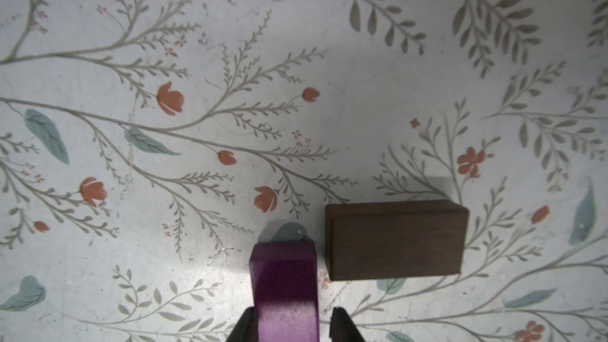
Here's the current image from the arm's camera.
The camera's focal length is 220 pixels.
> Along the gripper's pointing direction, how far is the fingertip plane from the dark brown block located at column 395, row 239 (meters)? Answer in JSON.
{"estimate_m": 0.015}
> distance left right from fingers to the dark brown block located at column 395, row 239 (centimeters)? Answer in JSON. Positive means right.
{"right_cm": 4.1}
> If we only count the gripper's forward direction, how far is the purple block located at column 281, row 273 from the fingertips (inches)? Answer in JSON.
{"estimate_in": 0.4}
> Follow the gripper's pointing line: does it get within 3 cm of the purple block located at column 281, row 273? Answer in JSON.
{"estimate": true}
